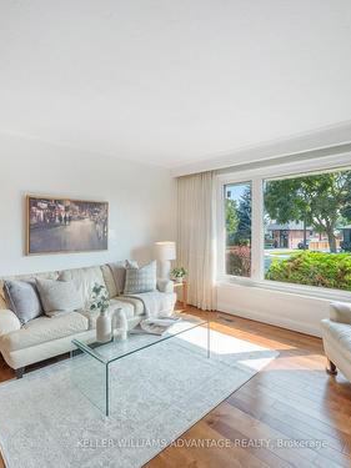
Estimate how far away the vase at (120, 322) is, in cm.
247.1
